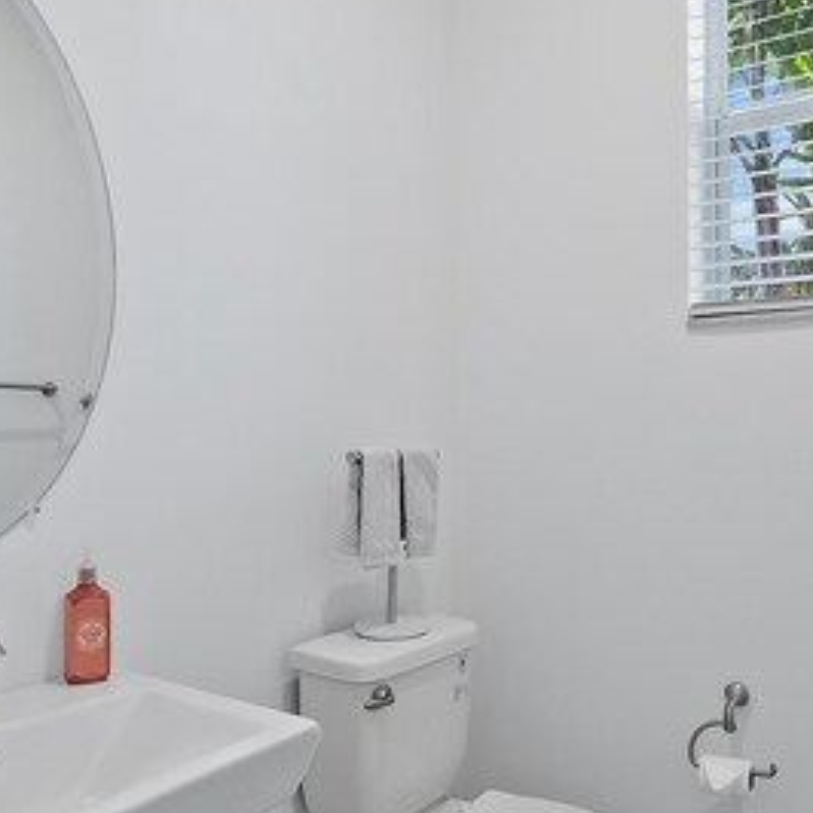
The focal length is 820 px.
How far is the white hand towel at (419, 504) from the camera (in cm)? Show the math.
Endpoints: (419, 449), (419, 559)
Actual size ≈ 23.4 cm
Size in pixels = 559 − 449 = 110 px
Depth = focal length × actual size / size in pixels = 820 × 23.4 / 110 = 174.4 cm
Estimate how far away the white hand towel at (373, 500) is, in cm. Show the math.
Endpoints: (377, 449), (378, 565)
Actual size ≈ 23.8 cm
Size in pixels = √((378 − 377)² + (565 − 449)²) = 116 px
Depth = focal length × actual size / size in pixels = 820 × 23.8 / 116 = 168.2 cm
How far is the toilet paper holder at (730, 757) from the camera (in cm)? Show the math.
Endpoints: (728, 682), (765, 782)
Actual size ≈ 22.2 cm
Size in pixels = √((765 − 728)² + (782 − 682)²) = 107 px
Depth = focal length × actual size / size in pixels = 820 × 22.2 / 107 = 170.1 cm
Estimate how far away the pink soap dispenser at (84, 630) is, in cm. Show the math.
Endpoints: (87, 560), (86, 685)
Actual size ≈ 19.0 cm
Size in pixels = √((87 − 86)² + (685 − 560)²) = 125 px
Depth = focal length × actual size / size in pixels = 820 × 19.0 / 125 = 124.6 cm
